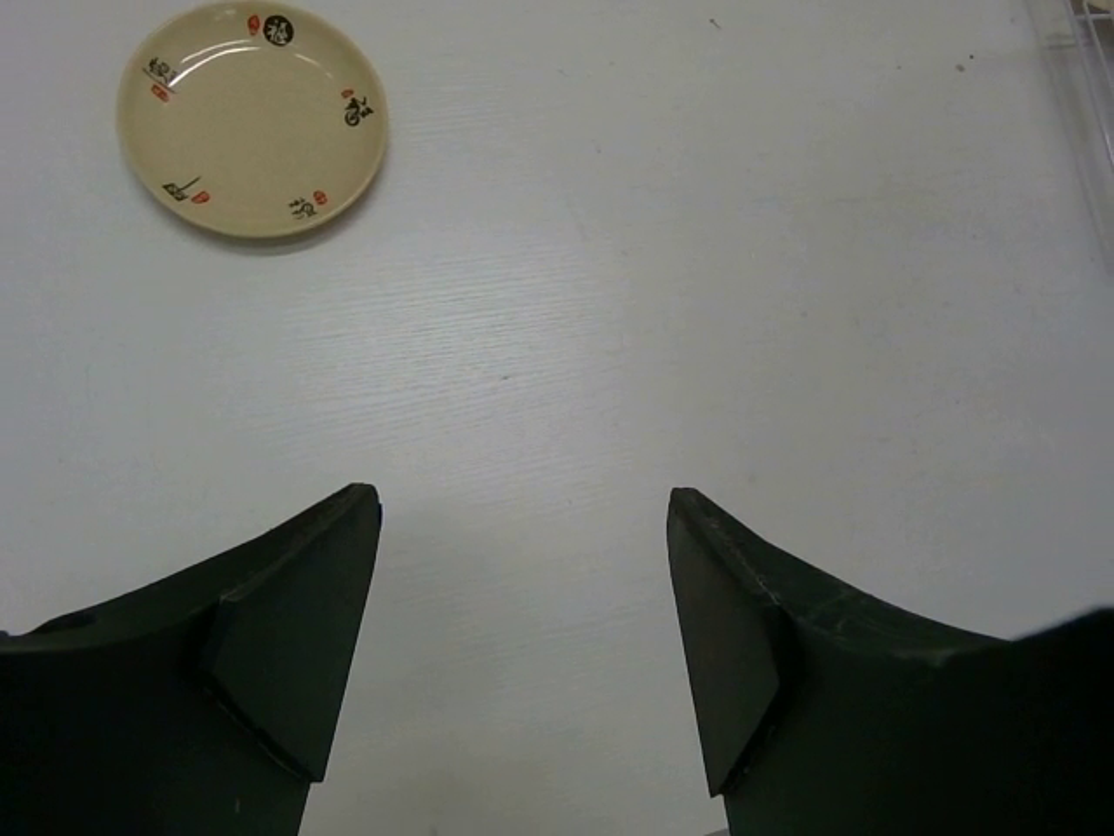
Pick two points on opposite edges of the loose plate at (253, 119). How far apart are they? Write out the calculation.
True size ≈ 15.3 cm
Edge pixels: (115, 120), (389, 120)
Size in the image = 389 − 115 = 274 px
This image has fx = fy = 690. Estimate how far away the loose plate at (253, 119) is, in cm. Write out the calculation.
Depth = focal length × true size / size in the image = 690 × 15.3 / 274 = 38.5 cm
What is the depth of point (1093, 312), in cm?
51.7
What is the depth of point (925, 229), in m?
0.498
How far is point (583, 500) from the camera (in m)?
0.419
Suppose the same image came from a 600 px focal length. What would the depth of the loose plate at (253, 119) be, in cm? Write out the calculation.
Depth = focal length × true size / size in the image = 600 × 15.3 / 274 = 33.5 cm
